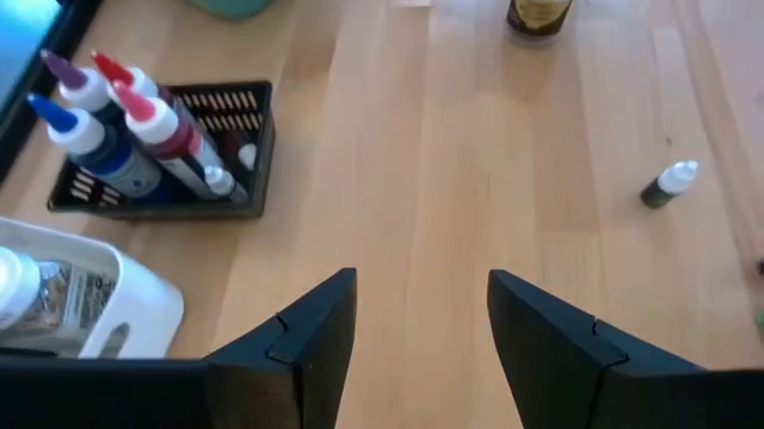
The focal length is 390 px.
Suppose the image is cut down the middle and the two halves trade places. Would the white lid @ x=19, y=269 then sit in the right-hand half?
=> yes
Which vertical edge of the frame is the closest one to the black basket @ x=229, y=106, left or right?
=> left
Would the white lid have to move leftward in the picture to reach its centre?
=> no
